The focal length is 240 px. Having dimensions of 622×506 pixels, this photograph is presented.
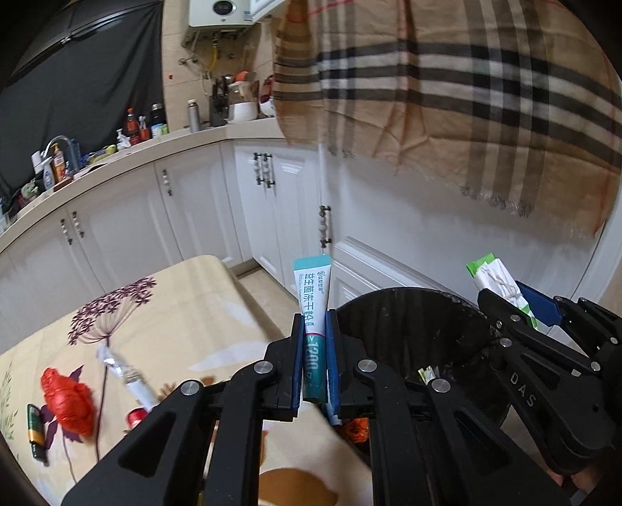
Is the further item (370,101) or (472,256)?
(472,256)

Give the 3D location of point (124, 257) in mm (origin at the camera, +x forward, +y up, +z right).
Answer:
(793, 15, -826)

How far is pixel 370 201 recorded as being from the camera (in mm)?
471

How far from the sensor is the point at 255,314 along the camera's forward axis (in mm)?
235

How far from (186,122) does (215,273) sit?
4.468ft

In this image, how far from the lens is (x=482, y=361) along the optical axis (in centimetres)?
26.0

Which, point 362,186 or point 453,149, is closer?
point 453,149

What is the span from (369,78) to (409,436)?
407 mm

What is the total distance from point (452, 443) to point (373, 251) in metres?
0.500

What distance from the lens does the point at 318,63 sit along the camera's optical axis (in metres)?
0.334

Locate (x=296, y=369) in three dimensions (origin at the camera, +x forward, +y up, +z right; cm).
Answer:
(8.0, -3.9, -0.6)

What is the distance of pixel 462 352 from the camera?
30.8 centimetres

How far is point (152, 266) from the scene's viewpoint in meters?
0.907

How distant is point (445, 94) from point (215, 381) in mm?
399

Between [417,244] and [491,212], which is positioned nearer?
[491,212]

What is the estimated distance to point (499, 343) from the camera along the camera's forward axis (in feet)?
0.268

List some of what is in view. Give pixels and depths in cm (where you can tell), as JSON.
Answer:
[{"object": "floral tablecloth", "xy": [187, 311], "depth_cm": 23.0}, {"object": "red crumpled bag", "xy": [70, 401]}, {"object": "white tube", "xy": [126, 377], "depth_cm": 14.4}, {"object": "black trash bin", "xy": [408, 311], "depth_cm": 34.9}]

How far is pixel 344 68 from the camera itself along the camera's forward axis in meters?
0.304
